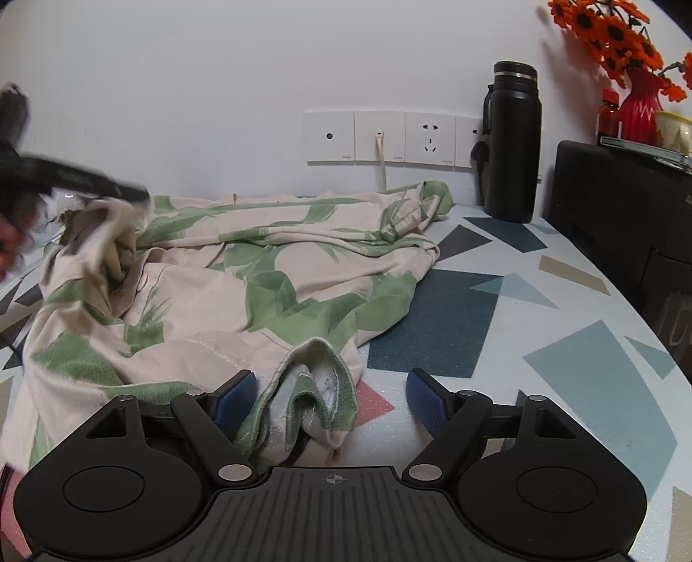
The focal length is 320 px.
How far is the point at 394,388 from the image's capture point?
168 mm

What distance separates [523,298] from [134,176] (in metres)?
0.793

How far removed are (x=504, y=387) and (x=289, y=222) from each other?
0.275 metres

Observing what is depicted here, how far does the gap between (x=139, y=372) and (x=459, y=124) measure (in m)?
0.555

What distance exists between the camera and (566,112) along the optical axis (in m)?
0.385

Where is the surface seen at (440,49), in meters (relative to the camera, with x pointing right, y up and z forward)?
(0.182, 0.418, 0.394)

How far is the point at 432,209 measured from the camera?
359 millimetres

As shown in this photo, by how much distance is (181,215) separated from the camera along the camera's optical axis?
415 millimetres

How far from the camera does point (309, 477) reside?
2.20 inches

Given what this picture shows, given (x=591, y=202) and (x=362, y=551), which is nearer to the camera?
(x=362, y=551)

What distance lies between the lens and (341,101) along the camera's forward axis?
478 millimetres

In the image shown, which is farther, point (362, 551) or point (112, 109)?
point (112, 109)

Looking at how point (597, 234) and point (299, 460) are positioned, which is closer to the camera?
point (299, 460)

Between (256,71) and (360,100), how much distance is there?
20.2 cm

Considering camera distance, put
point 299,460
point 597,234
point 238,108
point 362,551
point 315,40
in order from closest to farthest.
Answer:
point 362,551, point 299,460, point 597,234, point 315,40, point 238,108

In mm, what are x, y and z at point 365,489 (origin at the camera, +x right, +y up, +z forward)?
(6, -35, 53)

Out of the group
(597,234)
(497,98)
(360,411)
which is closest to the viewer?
(360,411)

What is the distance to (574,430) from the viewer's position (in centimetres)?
6.3

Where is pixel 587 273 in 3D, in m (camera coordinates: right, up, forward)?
(0.290, 0.031, 0.279)

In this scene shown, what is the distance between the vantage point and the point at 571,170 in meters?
0.364

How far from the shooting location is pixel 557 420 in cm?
7.0

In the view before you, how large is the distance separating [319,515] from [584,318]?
26.9 cm

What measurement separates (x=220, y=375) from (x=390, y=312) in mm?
117
